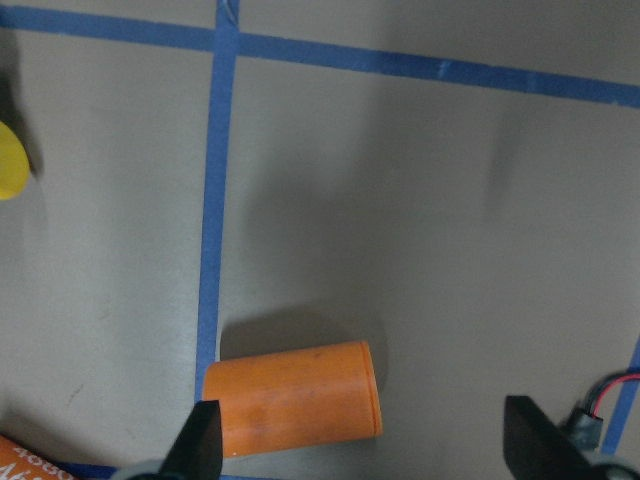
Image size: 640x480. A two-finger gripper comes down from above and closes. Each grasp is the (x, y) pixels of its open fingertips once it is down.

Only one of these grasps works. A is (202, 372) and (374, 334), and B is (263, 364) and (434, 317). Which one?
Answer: A

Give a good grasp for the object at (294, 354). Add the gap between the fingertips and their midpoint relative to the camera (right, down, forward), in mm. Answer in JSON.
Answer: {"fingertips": [[225, 416], [386, 394]], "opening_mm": 86, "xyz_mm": [-9, 86, 244]}

